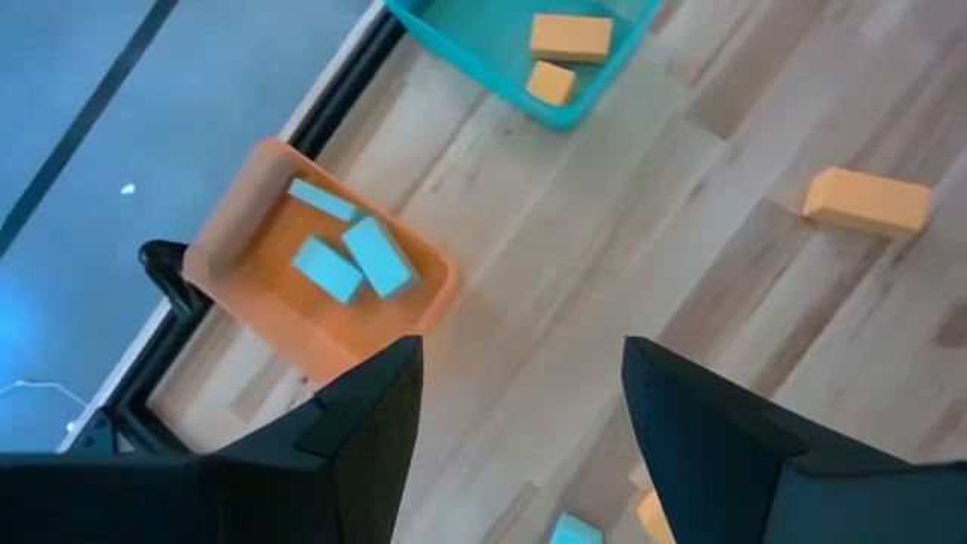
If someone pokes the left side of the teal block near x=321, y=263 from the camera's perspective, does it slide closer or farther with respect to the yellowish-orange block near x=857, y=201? closer
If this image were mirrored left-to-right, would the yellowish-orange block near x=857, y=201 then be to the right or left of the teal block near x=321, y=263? left
